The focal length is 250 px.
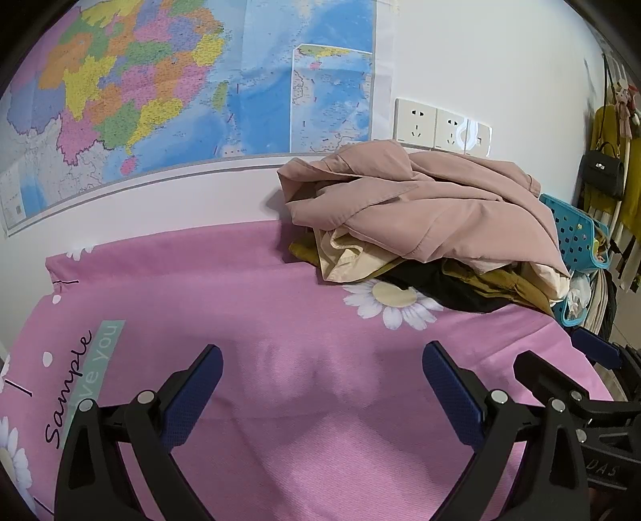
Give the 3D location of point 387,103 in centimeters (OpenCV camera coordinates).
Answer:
(9.9, -27.0, 31.7)

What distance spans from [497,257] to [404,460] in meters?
0.243

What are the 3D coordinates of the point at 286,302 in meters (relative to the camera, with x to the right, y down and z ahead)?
(-0.048, 0.037, 0.302)

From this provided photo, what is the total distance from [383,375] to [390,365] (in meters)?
0.014

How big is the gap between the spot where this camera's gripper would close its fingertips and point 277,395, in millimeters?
113

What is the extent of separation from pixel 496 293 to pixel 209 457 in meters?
0.384

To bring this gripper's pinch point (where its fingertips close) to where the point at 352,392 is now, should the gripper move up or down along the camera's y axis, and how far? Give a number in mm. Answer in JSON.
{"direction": "down", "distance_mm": 75}

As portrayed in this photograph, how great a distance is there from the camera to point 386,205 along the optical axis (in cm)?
26.1

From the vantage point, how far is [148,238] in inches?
12.78

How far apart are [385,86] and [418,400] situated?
1.403 ft

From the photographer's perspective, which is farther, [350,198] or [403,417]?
[350,198]

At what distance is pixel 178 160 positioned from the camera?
0.291 metres

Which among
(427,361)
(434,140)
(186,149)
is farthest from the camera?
(434,140)

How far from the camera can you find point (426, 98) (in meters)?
0.317

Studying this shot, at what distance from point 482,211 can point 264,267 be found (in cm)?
31.4

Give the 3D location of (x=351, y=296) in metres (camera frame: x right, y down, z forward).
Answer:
(0.033, 0.031, 0.313)

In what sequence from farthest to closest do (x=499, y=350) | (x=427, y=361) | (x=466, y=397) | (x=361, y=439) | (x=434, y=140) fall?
(x=434, y=140), (x=499, y=350), (x=361, y=439), (x=427, y=361), (x=466, y=397)

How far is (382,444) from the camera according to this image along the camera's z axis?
0.527 ft

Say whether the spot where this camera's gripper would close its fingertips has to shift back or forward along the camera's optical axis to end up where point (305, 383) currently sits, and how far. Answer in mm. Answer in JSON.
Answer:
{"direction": "forward", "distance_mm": 82}

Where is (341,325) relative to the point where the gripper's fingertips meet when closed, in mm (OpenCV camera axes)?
(18, 26, 144)

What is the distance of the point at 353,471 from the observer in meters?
0.142

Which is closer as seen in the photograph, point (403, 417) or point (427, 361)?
point (427, 361)

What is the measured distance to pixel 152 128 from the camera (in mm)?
251

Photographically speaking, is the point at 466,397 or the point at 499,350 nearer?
the point at 466,397

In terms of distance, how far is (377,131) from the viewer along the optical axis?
340 millimetres

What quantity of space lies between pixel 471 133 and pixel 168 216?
0.558 metres

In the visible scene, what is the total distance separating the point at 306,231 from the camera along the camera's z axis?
0.370 metres
